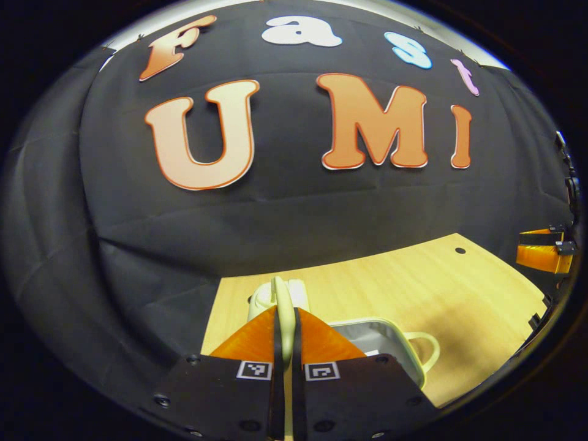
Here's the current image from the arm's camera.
Is point (398, 187) in excess of 30cm from the lens?

yes

Is point (246, 299) in excess of 100cm from the lens?

no

Is the suitcase @ (380, 343) in excess of 20cm from the lens?

yes

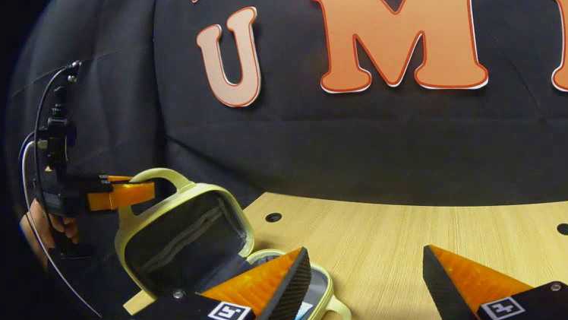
Is point (307, 57) in excess of 30cm from the lens?

yes

Is point (465, 173) in excess of 20cm from the lens?

yes

Is point (340, 188) in excess of 50cm from the lens?

yes

